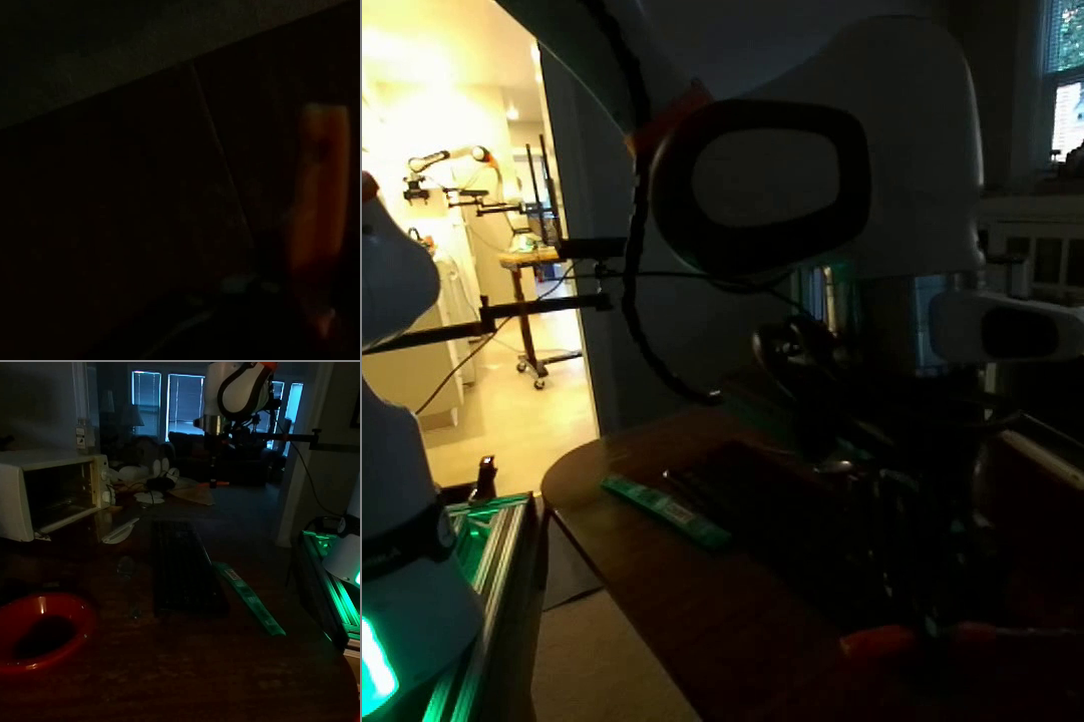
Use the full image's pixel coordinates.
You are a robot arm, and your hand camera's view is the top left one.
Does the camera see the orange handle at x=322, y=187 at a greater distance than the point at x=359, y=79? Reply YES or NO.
NO
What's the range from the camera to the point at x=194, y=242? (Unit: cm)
31.0 cm
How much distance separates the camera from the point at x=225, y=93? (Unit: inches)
11.2 in
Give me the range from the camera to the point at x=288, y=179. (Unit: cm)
28.8 cm
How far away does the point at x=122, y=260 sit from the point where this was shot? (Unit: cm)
32.3 cm
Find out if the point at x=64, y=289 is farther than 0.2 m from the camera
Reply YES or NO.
YES
